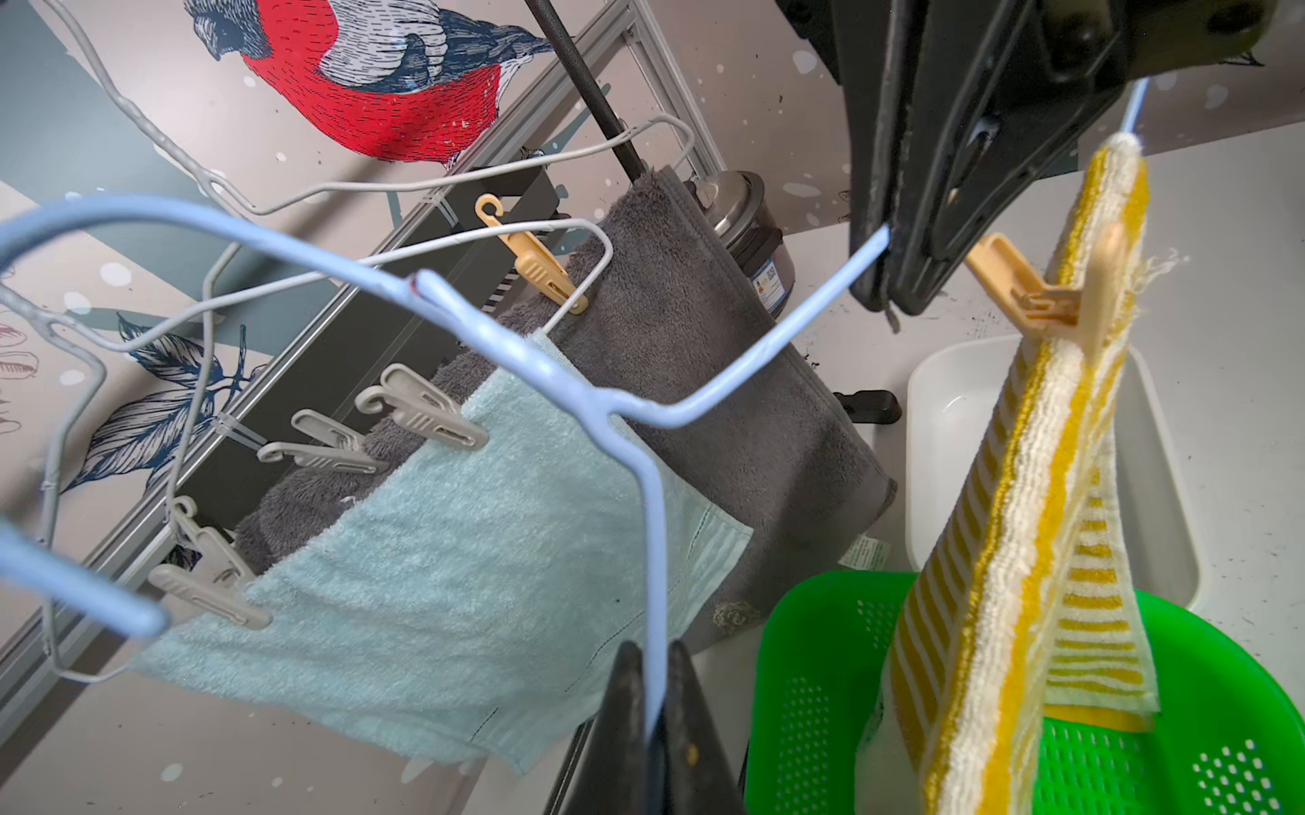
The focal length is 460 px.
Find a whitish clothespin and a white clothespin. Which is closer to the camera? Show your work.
Whitish clothespin: at (423, 405), depth ≈ 20.4 cm
White clothespin: at (342, 456), depth ≈ 26.2 cm
Compare the depths: 20.4 < 26.2
Closer: whitish clothespin
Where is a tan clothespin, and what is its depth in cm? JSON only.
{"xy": [1040, 307], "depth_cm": 10.6}
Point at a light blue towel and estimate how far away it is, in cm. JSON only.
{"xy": [455, 609], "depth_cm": 28.3}
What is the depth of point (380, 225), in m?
0.51
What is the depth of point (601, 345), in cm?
28.7
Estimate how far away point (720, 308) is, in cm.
29.2
